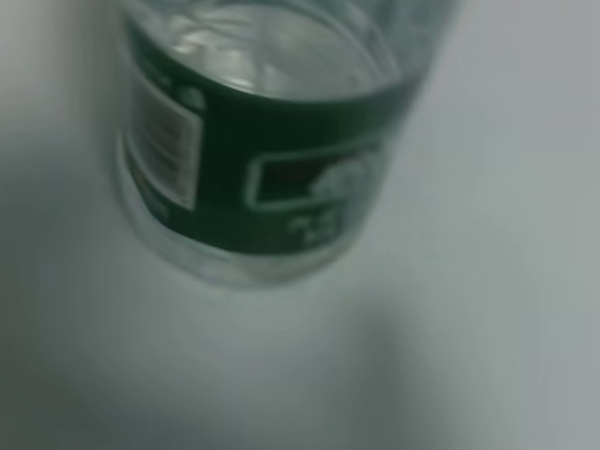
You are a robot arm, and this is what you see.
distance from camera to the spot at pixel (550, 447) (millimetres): 211
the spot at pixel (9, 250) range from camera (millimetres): 219
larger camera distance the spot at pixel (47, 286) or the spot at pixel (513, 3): spot at pixel (513, 3)
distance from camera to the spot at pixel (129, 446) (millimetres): 197
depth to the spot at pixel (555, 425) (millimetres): 214
